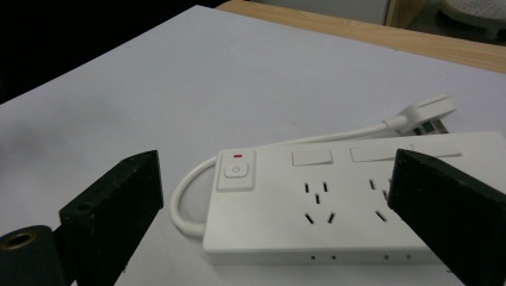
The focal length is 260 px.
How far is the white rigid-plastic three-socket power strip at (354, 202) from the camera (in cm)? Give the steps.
Real span ≈ 8.7 cm
Edges: (351, 141), (357, 262)
Span in pixels = √((357 - 351)² + (262 - 141)²) = 121 px
Distance = focal length · real span / span in pixels = 260 · 8.7 / 121 = 18.7 cm
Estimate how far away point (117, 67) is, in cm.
40.6
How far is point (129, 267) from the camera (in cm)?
18.8
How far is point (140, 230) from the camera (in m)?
0.077
